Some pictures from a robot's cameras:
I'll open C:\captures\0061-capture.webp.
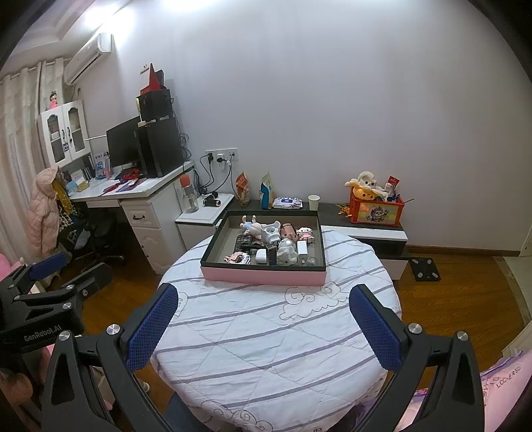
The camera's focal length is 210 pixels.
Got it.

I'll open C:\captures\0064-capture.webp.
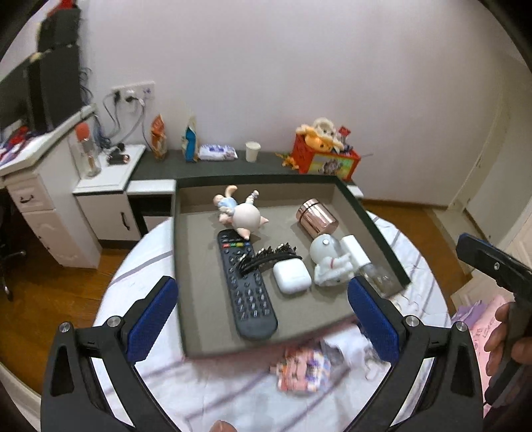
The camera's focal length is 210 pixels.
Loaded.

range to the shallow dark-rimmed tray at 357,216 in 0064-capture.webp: 313 millimeters
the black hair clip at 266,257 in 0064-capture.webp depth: 250 millimeters
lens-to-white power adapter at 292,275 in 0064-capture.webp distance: 238 millimeters
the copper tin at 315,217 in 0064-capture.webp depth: 290 millimeters
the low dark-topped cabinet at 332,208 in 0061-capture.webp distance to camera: 1315 millimeters
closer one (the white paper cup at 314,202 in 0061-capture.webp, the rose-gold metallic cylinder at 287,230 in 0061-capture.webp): the rose-gold metallic cylinder
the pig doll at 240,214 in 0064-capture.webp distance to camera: 259 millimeters
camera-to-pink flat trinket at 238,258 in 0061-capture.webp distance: 472 millimeters
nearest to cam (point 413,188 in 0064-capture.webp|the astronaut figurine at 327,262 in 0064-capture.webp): the astronaut figurine at 327,262 in 0064-capture.webp
